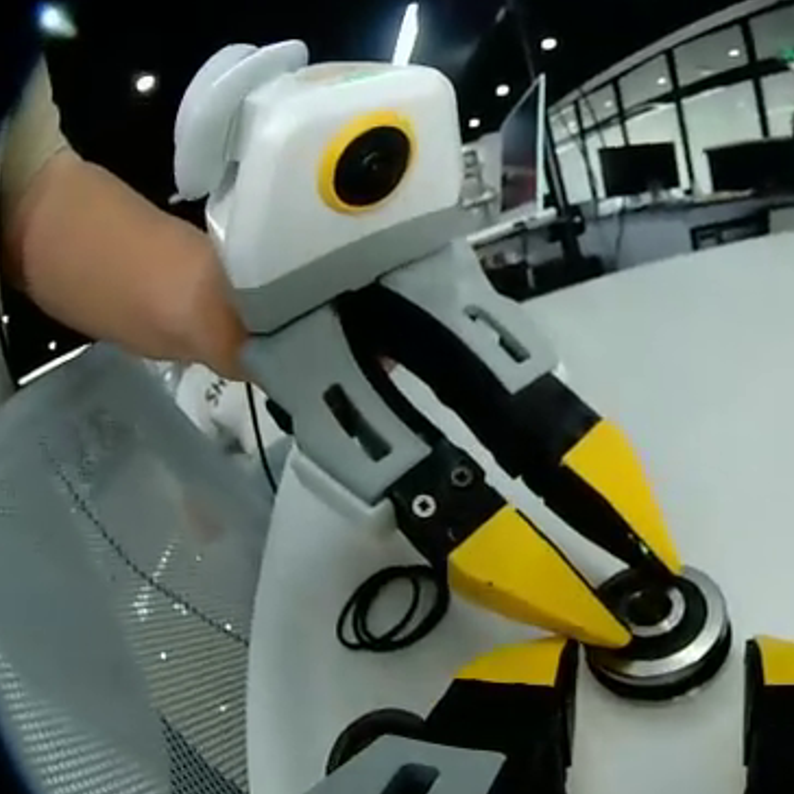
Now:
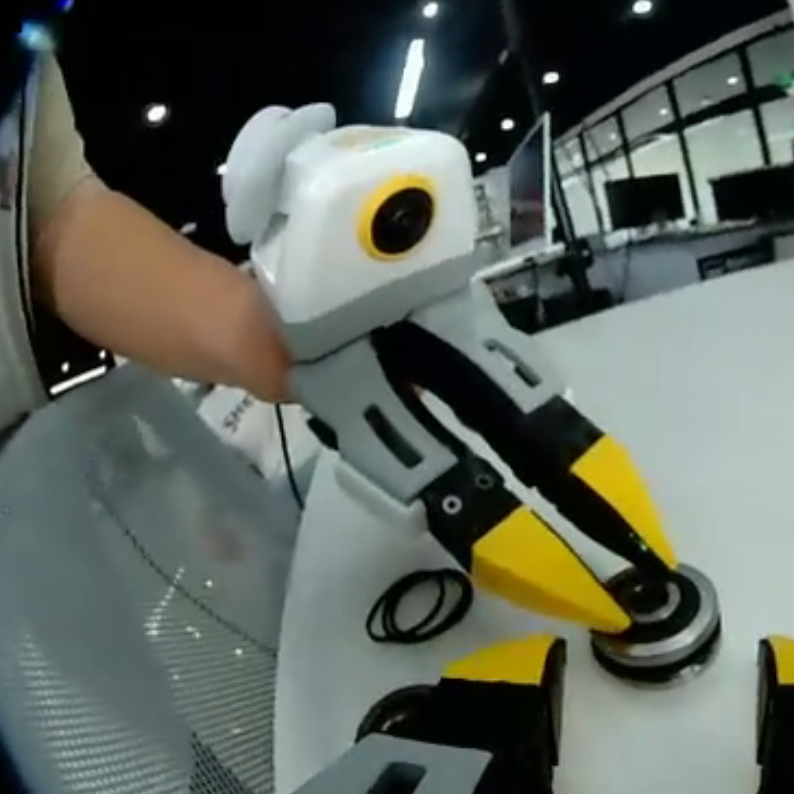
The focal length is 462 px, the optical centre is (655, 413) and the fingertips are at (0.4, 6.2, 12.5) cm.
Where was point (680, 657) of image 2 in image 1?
[685, 676]
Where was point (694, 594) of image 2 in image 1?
[700, 602]
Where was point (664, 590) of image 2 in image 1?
[666, 597]
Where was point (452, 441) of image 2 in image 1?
[426, 428]
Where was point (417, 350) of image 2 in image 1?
[389, 318]
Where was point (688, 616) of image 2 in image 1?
[693, 628]
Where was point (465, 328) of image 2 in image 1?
[445, 293]
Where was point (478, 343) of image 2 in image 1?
[459, 311]
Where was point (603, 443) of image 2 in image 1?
[599, 429]
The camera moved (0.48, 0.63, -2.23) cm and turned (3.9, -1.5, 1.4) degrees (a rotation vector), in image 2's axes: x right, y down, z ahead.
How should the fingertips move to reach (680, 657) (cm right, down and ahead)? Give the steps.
Match in image 1: (685, 676)
Lens distortion: too large to triangulate
Depth ≈ 12.4 cm
Right of the camera ≈ 0.8 cm
Down from the camera ≈ 7.3 cm
Offset = (right, down, depth) - fingertips = (0.8, 7.3, 12.4) - (0.4, 6.2, 12.5) = (0.4, 1.1, -0.1) cm
If I closed now, would that point be between the fingertips? maybe
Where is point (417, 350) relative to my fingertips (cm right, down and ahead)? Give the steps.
Match in image 1: (389, 318)
Lens distortion: too large to triangulate
Depth ≈ 14.5 cm
Right of the camera ≈ -8.3 cm
Down from the camera ≈ -2.2 cm
Offset = (right, down, depth) - fingertips = (-8.3, -2.2, 14.5) - (0.4, 6.2, 12.5) = (-8.7, -8.4, 2.0) cm
If I closed now, would that point be between the fingertips? no
